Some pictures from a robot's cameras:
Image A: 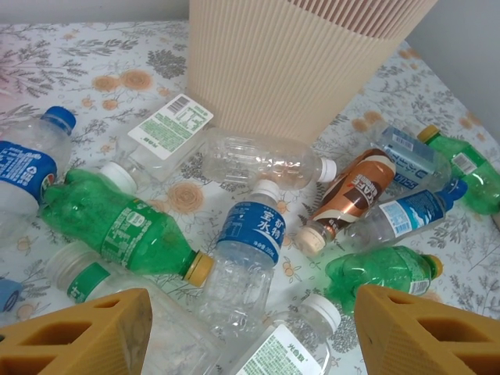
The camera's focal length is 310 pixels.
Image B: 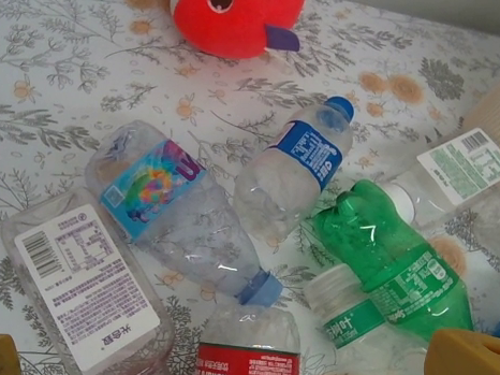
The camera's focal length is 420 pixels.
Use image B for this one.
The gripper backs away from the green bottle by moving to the left.
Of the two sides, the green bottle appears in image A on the left.
